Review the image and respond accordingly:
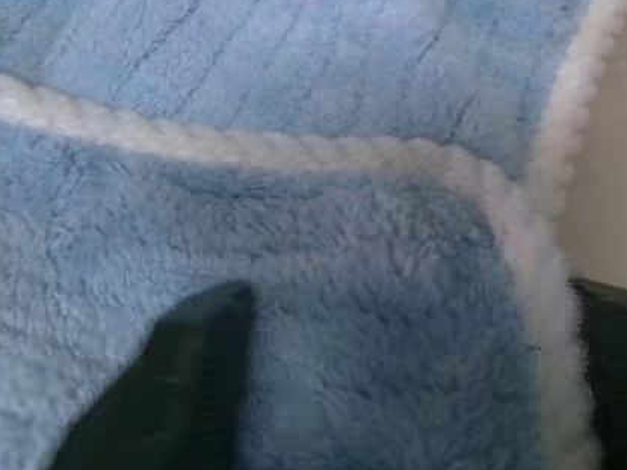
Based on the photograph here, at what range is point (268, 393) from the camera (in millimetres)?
89

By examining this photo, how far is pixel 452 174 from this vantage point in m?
0.10

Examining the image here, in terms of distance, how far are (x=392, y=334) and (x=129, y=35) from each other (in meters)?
0.08

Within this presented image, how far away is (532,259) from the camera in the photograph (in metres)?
0.09

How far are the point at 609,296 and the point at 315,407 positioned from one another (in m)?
0.04

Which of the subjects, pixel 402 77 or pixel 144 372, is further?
pixel 402 77

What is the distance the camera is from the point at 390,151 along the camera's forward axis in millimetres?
105

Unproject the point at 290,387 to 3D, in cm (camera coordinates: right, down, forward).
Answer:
(-0.3, 2.3, 9.0)

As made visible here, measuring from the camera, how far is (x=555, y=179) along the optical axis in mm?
110

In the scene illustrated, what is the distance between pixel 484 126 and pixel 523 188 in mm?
13

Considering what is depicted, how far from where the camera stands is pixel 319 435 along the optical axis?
8.7 centimetres

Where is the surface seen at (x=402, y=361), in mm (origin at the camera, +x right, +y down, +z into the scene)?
(14, 19, 90)

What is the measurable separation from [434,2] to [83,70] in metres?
0.07

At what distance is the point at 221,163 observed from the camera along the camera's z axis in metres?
0.11

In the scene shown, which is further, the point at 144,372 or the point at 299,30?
the point at 299,30

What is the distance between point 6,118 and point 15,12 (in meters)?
0.02

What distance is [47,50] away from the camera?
0.12m

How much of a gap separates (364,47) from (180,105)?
0.121 feet

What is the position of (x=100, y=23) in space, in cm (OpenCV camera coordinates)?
(-4.1, -4.1, 11.7)

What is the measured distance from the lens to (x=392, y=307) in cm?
9.3
